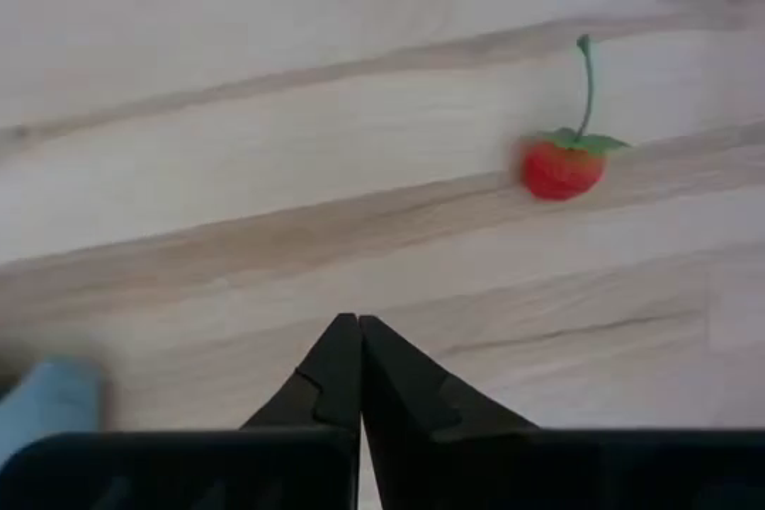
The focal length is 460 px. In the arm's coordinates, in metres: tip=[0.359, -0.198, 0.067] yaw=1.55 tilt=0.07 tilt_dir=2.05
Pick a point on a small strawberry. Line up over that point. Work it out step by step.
Small strawberry: at (565, 153)
Going straight down, the gripper lands at: (335, 252)
Gap right in the picture ≈ 0.077 m
Gap up in the picture ≈ 0.039 m
Picture right, in the arm's axes = (cos(yaw), sin(yaw)) = (cos(1.55), sin(1.55)) = (0.021, 1.000)
Picture up, in the arm's axes = (-sin(yaw), cos(yaw)) = (-1.000, 0.021)
Move = gap right · picture right + gap up · picture up = 0.077 · (0.021, 1.000) + 0.039 · (-1.000, 0.021) = (-0.037, 0.078) m
Goal = tip + move = (0.359, -0.198) + (-0.037, 0.078) = (0.322, -0.120) m
Length of the move = √((-0.037)² + 0.078²) = 0.086 m
Already lined up (within 0.02 m)? 0.086 ≥ 0.02, so no
